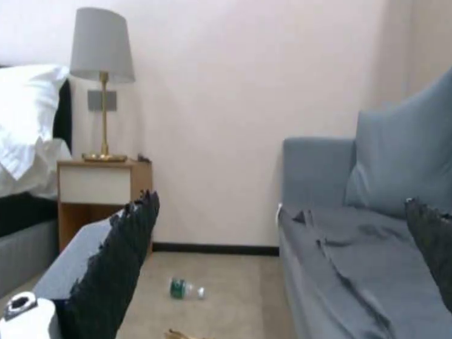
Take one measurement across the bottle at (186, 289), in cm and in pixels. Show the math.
True size ≈ 15.9 cm
Endpoints: (169, 287), (204, 292)
Size in the image = √((204 − 169)² + (292 − 287)²) = 35 px
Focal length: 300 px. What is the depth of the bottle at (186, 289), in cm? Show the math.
Distance = focal length × true size ÷ size in the image = 300 × 15.9 ÷ 35 = 136.3 cm
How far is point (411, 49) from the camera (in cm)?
181.5
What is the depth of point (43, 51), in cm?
183.8
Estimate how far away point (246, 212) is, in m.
1.94
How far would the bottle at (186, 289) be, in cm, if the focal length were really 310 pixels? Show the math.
Distance = focal length × true size ÷ size in the image = 310 × 15.9 ÷ 35 = 140.8 cm
